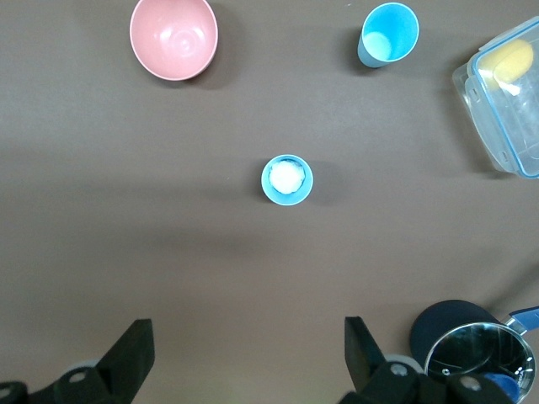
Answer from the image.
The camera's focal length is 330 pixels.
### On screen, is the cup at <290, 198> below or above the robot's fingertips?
above

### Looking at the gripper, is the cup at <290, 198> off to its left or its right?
right

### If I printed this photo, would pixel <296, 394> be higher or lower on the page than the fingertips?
lower

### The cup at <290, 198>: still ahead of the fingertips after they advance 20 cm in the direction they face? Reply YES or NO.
YES

